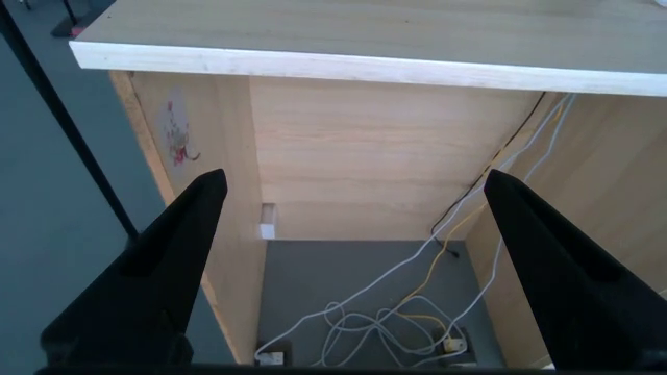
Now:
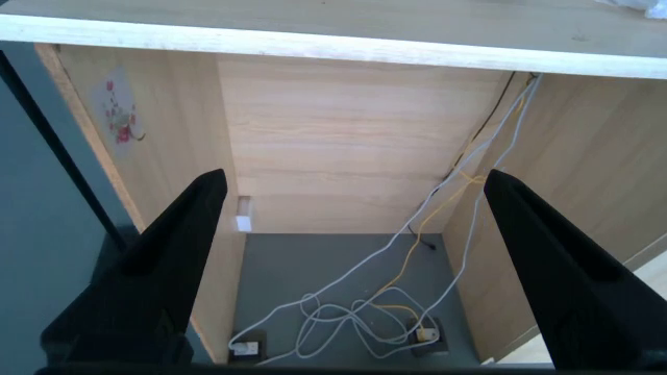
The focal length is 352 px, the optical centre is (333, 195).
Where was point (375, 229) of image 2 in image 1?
[398, 236]
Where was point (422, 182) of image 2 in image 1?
[449, 190]
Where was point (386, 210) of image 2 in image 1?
[410, 218]
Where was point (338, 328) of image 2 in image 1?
[363, 338]
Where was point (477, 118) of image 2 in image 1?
[510, 125]
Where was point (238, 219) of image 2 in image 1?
[262, 226]
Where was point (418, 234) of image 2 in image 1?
[445, 242]
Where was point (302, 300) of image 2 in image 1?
[328, 310]
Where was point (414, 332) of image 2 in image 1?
[441, 343]
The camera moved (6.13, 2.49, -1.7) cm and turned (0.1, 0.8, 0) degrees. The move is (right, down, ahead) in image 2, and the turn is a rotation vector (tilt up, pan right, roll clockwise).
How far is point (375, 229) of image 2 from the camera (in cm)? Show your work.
Match in image 1: (398, 236)
Lens distortion: small
With the camera's turn undone = (398, 236) rotated by (-0.1, -0.8, 0) degrees = (393, 237)
Parallax in x = 393 − 375 = 18 px
Pixels from centre = 393 − 333 = 60 px
Depth = (focal length × move right − pixels from centre × move ahead) ÷ parallax = (352 × 6.13 − 60 × (-1.7)) ÷ 18 = (2157.76 − (-102)) ÷ 18 = 2259.76 ÷ 18 = 125.5 cm
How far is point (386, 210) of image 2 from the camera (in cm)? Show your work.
Match in image 1: (410, 218)
Lens distortion: small
With the camera's turn undone = (410, 218) rotated by (-0.1, -0.8, 0) degrees = (405, 219)
Parallax in x = 405 − 386 = 19 px
Pixels from centre = 405 − 333 = 72 px
Depth = (focal length × move right − pixels from centre × move ahead) ÷ parallax = (352 × 6.13 − 72 × (-1.7)) ÷ 19 = (2157.76 − (-122.4)) ÷ 19 = 2280.16 ÷ 19 = 120.0 cm
